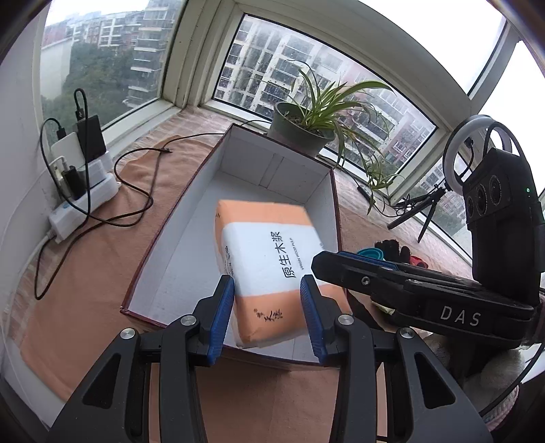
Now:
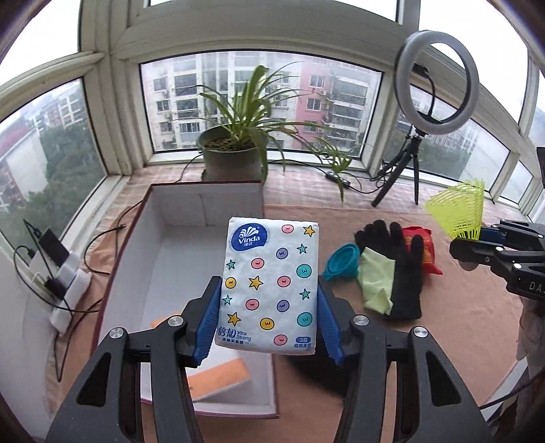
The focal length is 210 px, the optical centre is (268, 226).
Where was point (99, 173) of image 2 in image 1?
[151, 93]
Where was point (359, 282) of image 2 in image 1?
hidden
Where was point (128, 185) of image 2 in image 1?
[178, 117]
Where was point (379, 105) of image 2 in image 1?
[423, 150]
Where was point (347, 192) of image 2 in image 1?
[372, 208]
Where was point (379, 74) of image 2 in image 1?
[433, 127]
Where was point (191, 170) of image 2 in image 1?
hidden
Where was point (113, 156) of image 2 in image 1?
[176, 82]
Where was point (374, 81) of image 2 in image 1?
[427, 130]
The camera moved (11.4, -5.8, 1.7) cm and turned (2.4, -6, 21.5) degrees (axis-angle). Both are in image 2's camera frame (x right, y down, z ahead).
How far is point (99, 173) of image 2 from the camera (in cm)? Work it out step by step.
Same point in image 1: (151, 93)
Lens distortion: too large to triangulate
Depth by eye ≈ 42.9 cm
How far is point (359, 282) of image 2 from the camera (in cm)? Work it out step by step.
Same point in image 1: hidden, so can't triangulate
Depth by eye ≈ 32.1 cm
